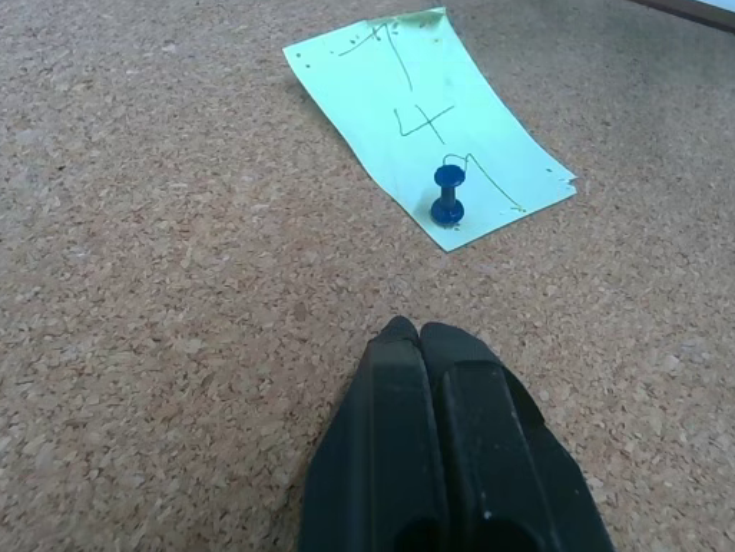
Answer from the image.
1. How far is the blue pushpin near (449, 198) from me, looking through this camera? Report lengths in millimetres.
129 millimetres
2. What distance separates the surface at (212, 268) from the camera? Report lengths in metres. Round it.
0.12 metres
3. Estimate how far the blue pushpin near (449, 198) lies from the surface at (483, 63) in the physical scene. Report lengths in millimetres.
84 millimetres
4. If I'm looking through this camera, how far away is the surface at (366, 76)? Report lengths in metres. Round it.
0.17 metres
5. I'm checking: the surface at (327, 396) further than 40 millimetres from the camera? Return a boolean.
True
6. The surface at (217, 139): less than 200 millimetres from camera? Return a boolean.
True
